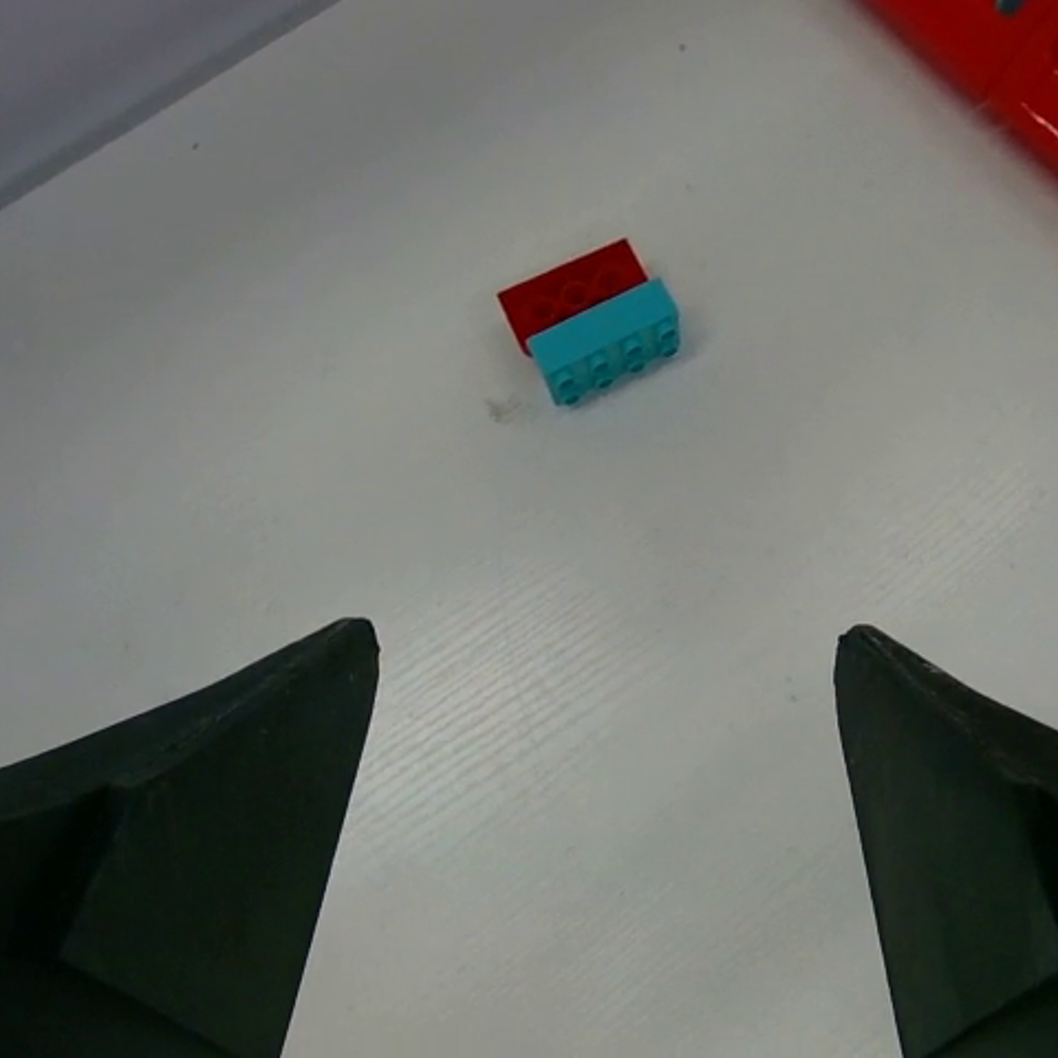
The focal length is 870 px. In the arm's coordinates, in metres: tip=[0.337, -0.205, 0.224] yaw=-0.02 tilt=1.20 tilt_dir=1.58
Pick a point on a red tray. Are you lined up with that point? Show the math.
Red tray: at (1023, 65)
Spot straight below the gripper: (649, 745)
Offset right in the picture ≈ 0.162 m
Offset up in the picture ≈ 0.278 m
Picture right, in the arm's axes = (cos(yaw), sin(yaw)) = (cos(-0.02), sin(-0.02)) = (1.000, -0.020)
Picture up, in the arm's axes = (-sin(yaw), cos(yaw)) = (0.020, 1.000)
Move = offset right * picture right + offset up * picture up = 0.162 * (1.000, -0.020) + 0.278 * (0.020, 1.000) = (0.168, 0.275) m
Target = tip + move = (0.337, -0.205) + (0.168, 0.275) = (0.505, 0.070) m
Distance to move = sqrt(0.168^2 + 0.275^2) = 0.322 m
Lined up (within 0.02 m)? 0.322 >= 0.02, so no
